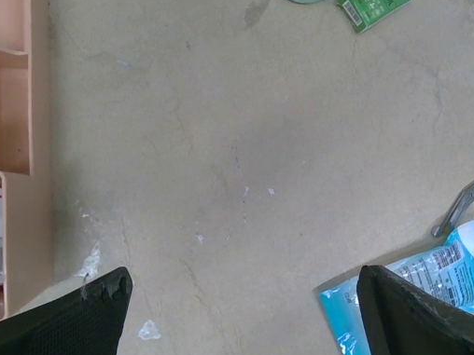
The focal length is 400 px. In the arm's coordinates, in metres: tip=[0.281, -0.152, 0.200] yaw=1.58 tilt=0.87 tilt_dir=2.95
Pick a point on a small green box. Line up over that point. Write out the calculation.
Small green box: at (358, 1)
Going straight down, the gripper lands at: (210, 242)
Offset right in the picture ≈ 0.121 m
Offset up in the picture ≈ 0.205 m
Picture right, in the arm's axes = (cos(yaw), sin(yaw)) = (cos(1.58), sin(1.58)) = (-0.009, 1.000)
Picture up, in the arm's axes = (-sin(yaw), cos(yaw)) = (-1.000, -0.009)
Move = offset right * picture right + offset up * picture up = 0.121 * (-0.009, 1.000) + 0.205 * (-1.000, -0.009) = (-0.206, 0.119) m
New position = tip + move = (0.281, -0.152) + (-0.206, 0.119) = (0.075, -0.033) m
Distance to move = sqrt((-0.206)^2 + 0.119^2) = 0.238 m
Lined up already (within 0.02 m)? 0.238 >= 0.02, so no
